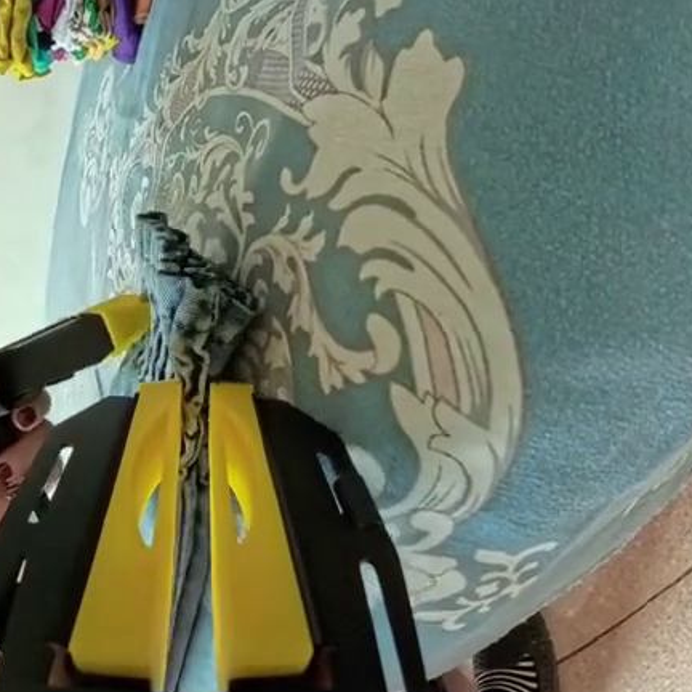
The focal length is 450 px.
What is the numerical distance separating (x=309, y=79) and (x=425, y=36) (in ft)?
0.21

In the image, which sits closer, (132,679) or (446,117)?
(132,679)

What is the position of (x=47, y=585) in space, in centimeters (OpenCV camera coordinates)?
(-4.5, 3.8, 5.2)

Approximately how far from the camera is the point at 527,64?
0.337 ft

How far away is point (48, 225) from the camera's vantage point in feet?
2.84

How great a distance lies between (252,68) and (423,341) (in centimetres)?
18.7

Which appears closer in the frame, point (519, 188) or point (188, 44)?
point (519, 188)

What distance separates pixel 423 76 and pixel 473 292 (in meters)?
0.07

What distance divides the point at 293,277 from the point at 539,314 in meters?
0.10

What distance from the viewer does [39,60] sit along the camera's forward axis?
371 mm

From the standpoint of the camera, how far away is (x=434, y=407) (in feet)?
0.44

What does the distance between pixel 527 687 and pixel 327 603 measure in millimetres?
850

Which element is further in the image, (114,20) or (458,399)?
(114,20)

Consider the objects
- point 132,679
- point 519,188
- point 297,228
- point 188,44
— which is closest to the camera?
point 132,679

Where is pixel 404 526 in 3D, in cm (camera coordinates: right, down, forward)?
(2.2, 6.0, 14.9)

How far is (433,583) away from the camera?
6.35 inches

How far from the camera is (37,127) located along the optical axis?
2.424ft

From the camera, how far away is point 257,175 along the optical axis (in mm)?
212

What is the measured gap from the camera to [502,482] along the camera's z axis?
0.442ft

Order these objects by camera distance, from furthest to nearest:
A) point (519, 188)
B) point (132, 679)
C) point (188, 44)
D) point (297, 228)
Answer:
point (188, 44) > point (297, 228) > point (519, 188) > point (132, 679)

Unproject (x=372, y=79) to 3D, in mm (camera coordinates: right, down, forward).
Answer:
(15, -91, 146)

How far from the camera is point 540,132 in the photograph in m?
0.10

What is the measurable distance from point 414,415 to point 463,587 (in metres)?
0.08
